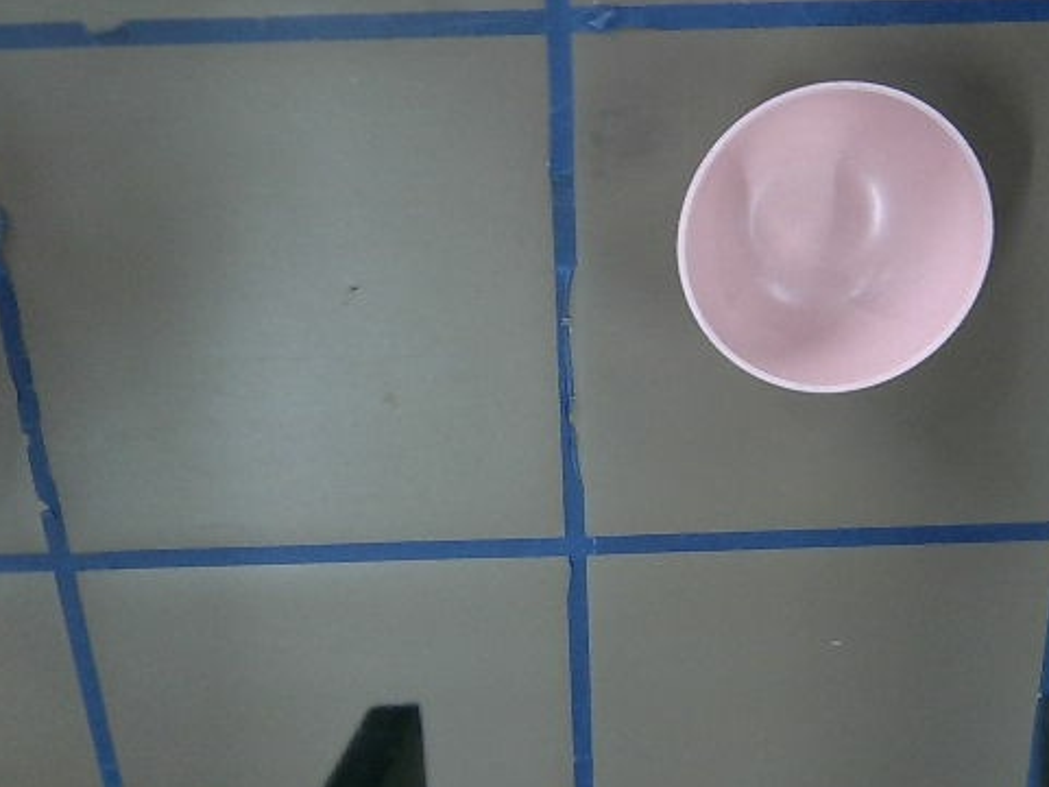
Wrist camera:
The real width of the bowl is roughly 0.118 metres.
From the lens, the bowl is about 0.431 metres away.
